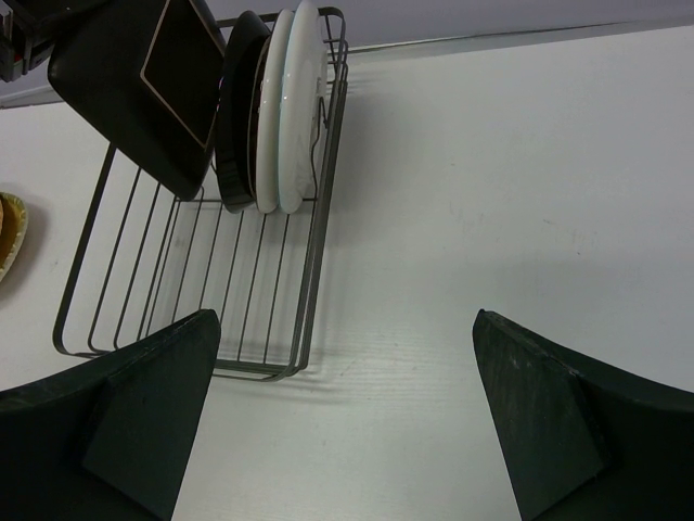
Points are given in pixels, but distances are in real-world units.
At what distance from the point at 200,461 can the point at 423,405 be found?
0.789 feet

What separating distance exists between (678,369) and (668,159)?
8.36 inches

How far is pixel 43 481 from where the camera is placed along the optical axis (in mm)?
67

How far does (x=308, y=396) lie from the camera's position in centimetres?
44.0

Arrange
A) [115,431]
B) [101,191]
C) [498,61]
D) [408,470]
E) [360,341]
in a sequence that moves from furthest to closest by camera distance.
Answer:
1. [498,61]
2. [101,191]
3. [360,341]
4. [408,470]
5. [115,431]

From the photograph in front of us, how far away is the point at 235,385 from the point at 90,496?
0.402 meters

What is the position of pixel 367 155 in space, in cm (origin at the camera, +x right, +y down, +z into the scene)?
(2.9, -12.6, 52.3)

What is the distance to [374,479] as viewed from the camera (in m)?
0.398

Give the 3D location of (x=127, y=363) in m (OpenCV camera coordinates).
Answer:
(-0.048, 0.023, 0.095)

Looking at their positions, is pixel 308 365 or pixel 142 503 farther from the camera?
pixel 308 365

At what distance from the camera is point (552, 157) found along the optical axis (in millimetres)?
463

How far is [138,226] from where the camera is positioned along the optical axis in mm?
570

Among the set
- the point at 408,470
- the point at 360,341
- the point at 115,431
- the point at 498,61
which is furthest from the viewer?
the point at 498,61

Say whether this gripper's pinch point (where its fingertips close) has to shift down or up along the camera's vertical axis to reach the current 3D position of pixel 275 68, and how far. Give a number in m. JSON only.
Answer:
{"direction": "up", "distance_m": 0.173}

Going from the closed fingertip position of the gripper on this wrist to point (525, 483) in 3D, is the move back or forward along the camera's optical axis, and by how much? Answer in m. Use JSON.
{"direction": "back", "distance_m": 0.044}

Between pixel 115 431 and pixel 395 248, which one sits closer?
pixel 115 431

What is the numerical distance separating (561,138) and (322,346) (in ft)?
1.139

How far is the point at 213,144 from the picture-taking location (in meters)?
0.405

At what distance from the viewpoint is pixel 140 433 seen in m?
0.095

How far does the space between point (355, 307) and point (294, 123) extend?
0.204 meters

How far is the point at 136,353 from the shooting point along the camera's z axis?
101 millimetres

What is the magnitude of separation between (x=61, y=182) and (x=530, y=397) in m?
0.729

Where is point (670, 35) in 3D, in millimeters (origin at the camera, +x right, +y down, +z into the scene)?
(372, -253, 480)

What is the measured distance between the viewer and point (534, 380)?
99 mm

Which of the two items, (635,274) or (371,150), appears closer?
(635,274)

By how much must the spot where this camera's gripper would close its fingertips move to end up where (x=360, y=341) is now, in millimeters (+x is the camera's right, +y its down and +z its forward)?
(18, 65, 297)

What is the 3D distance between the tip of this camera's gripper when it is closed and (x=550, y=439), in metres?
0.075
